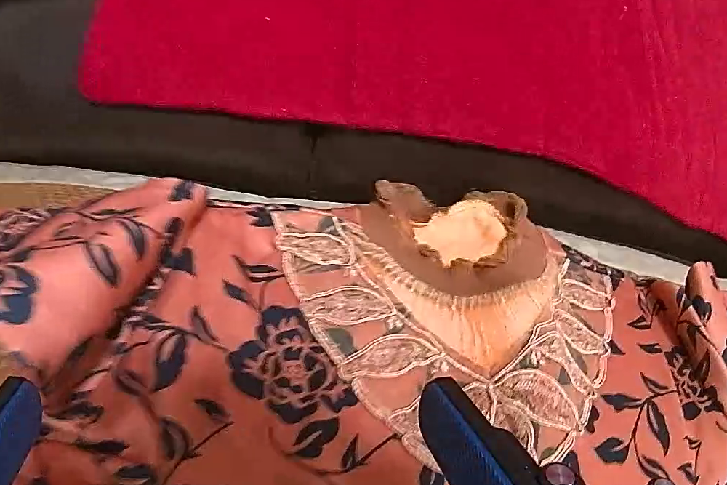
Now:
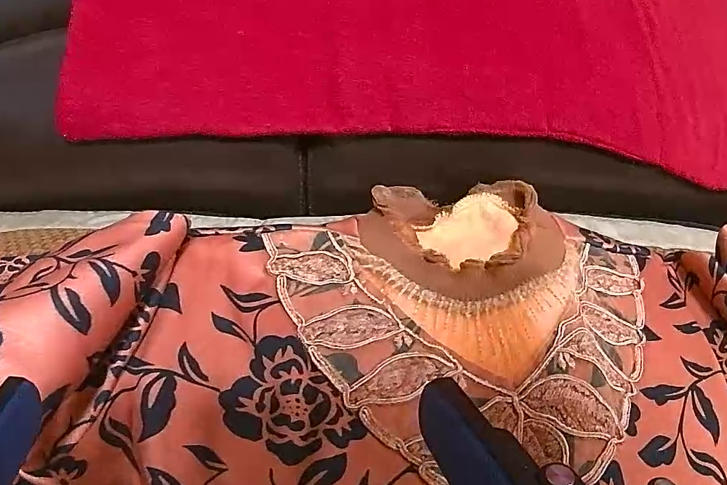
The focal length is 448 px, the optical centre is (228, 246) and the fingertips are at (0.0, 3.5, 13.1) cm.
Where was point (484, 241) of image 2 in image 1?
[474, 244]
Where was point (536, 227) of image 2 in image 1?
[522, 237]
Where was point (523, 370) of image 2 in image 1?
[499, 362]
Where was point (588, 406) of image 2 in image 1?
[553, 400]
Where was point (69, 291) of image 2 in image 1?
[102, 246]
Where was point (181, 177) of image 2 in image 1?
[192, 149]
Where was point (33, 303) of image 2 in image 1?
[66, 255]
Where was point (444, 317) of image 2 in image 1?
[432, 307]
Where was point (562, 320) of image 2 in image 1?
[537, 322]
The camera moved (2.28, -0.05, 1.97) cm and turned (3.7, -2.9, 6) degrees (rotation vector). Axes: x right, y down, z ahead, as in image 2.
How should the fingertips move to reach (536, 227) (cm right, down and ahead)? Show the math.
Same point in image 1: (522, 237)
Lens distortion: too large to triangulate
Estimated depth ≈ 24.8 cm
Right of the camera ≈ 20.6 cm
Down from the camera ≈ -1.3 cm
From the fingertips = (right, down, depth) - fingertips = (20.6, -1.3, 24.8) - (0.0, 3.5, 13.1) = (20.6, -4.8, 11.7) cm
Between the fingers? no
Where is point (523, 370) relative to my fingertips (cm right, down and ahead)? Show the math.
Same point in image 1: (499, 362)
Lens distortion: too large to triangulate
Estimated depth ≈ 18.8 cm
Right of the camera ≈ 15.2 cm
Down from the camera ≈ 6.4 cm
From the fingertips = (right, down, depth) - fingertips = (15.2, 6.4, 18.8) - (0.0, 3.5, 13.1) = (15.2, 2.9, 5.7) cm
Between the fingers? no
